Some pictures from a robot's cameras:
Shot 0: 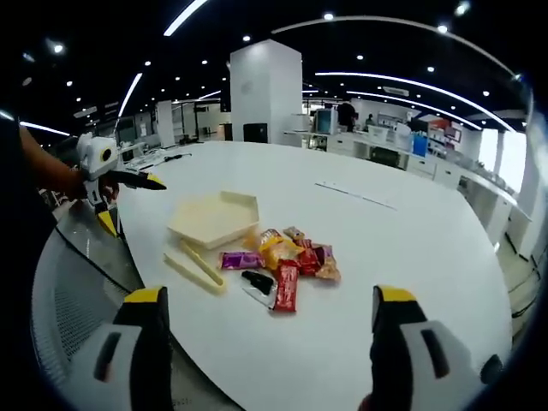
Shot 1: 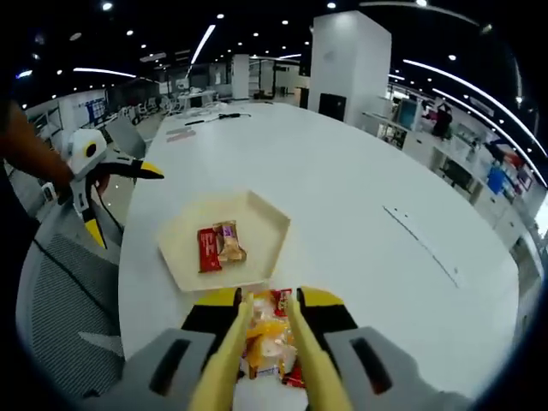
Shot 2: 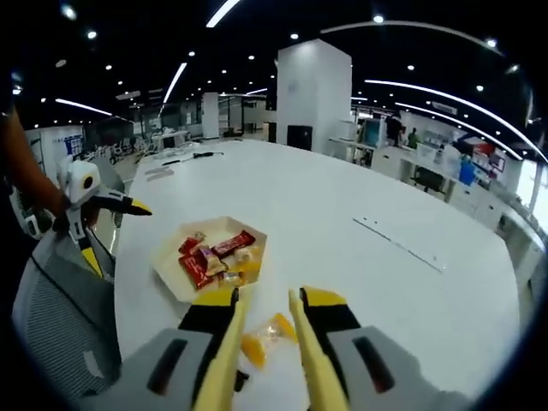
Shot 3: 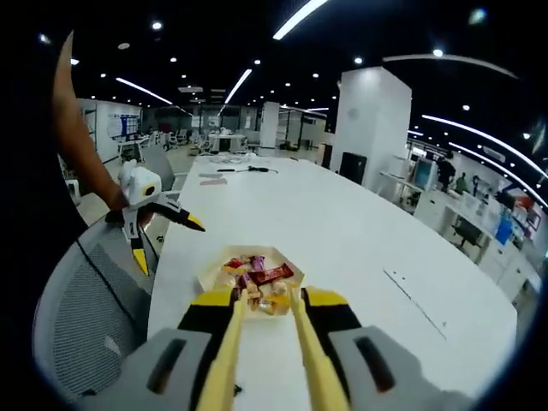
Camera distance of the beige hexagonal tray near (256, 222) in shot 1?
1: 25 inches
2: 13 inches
2
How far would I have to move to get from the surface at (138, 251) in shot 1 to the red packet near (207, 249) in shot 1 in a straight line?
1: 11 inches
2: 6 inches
2
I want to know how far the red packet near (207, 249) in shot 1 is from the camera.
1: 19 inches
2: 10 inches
2
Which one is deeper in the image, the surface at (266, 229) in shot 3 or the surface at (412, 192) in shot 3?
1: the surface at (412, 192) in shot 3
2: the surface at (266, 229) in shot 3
1
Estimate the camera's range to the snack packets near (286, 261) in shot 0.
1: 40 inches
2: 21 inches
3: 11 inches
3
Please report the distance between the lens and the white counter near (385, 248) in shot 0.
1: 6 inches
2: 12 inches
2
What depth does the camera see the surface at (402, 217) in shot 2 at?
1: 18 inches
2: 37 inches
1
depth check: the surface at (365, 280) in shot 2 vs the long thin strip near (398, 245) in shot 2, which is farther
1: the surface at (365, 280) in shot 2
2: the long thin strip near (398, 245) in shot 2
2
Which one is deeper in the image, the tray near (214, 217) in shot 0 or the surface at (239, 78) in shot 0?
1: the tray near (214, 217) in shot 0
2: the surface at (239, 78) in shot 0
2
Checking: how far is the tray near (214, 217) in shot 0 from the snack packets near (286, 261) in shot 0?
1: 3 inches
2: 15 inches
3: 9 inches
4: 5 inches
3
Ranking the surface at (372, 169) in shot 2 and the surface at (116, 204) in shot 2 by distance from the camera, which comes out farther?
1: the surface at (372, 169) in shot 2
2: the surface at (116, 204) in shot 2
1
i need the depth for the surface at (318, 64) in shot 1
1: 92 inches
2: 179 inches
1
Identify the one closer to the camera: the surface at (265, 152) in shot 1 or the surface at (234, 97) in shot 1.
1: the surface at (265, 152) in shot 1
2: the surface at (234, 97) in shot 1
1
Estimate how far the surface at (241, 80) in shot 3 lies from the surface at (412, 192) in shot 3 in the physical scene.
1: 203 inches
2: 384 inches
1
